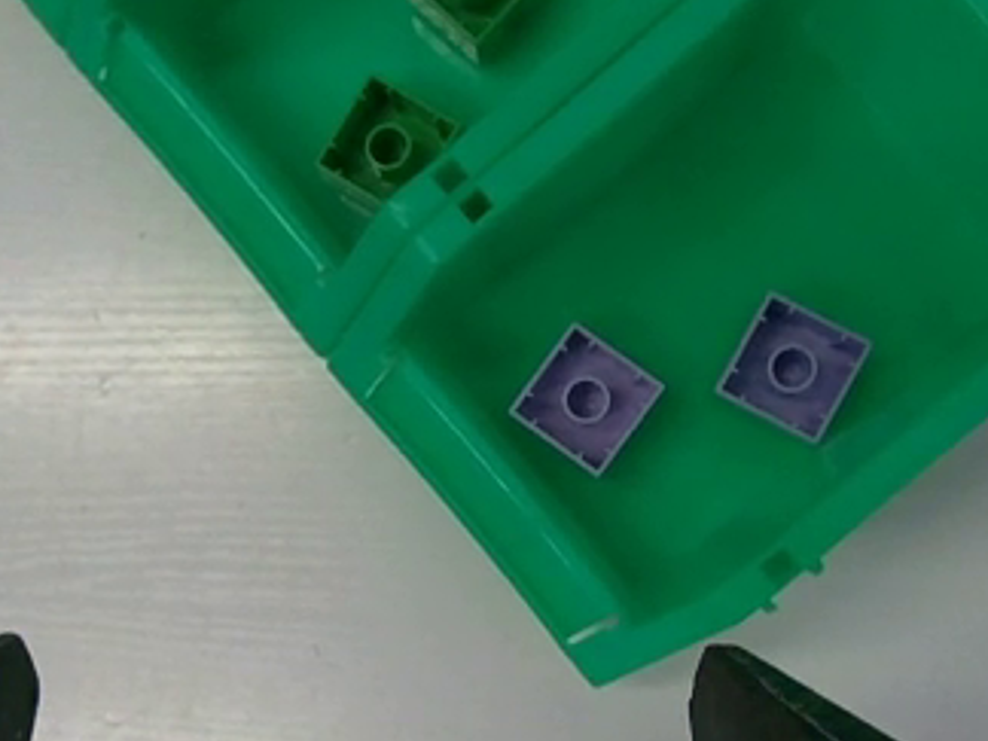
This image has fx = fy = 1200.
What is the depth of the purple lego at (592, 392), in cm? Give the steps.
Actual size ≈ 3.1 cm
Endpoints: (556, 443), (620, 354)
Apparent size = √((620 − 556)² + (443 − 354)²) = 110 px
Depth = focal length × actual size / apparent size = 1200 × 3.1 / 110 = 33.8 cm
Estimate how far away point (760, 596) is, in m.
0.280
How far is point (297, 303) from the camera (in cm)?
33.5
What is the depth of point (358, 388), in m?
0.331
